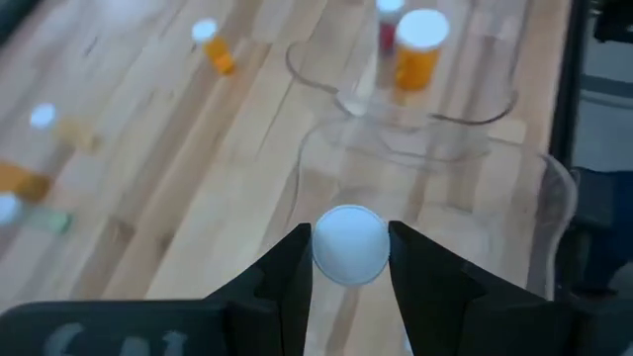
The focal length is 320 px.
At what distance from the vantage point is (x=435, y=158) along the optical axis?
0.318 meters

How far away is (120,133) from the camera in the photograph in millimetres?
379

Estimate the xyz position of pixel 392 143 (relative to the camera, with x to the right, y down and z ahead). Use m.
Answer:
(0.075, -0.039, 0.330)

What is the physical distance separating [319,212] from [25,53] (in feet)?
1.606

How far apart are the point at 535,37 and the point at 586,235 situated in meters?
0.234

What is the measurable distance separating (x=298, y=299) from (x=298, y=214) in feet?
0.788

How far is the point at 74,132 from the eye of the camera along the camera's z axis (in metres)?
0.380

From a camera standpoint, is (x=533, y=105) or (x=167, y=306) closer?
(x=167, y=306)

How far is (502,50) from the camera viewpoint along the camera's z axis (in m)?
0.353

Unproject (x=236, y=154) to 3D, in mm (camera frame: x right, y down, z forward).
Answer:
(-90, -29, 348)

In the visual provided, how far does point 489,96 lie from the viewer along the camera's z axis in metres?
0.335

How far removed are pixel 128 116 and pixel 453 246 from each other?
1.288 ft

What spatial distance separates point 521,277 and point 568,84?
21.0cm

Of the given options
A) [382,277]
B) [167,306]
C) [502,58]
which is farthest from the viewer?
[502,58]

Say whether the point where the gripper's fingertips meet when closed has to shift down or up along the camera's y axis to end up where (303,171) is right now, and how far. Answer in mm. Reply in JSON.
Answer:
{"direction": "up", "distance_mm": 29}

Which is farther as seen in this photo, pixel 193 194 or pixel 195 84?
pixel 195 84

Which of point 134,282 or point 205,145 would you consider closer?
point 134,282

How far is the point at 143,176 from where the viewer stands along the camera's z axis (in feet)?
1.159

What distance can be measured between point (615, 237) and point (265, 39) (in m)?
0.400

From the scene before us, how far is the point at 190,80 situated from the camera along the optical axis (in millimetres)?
395

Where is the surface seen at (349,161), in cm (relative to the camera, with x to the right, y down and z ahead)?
(3.1, -2.0, 32.9)

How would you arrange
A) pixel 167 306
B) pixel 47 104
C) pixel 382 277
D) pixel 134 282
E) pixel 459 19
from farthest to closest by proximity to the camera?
pixel 47 104
pixel 459 19
pixel 134 282
pixel 382 277
pixel 167 306

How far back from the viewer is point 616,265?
0.232 metres

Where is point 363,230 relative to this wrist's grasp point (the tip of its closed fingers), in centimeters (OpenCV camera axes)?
(0.4, -0.3, -0.6)

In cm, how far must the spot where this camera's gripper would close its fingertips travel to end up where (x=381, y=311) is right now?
19.4

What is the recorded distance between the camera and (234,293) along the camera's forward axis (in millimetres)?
61

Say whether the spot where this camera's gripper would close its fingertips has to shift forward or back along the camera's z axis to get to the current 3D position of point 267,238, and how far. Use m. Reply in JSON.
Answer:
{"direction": "forward", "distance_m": 0.201}
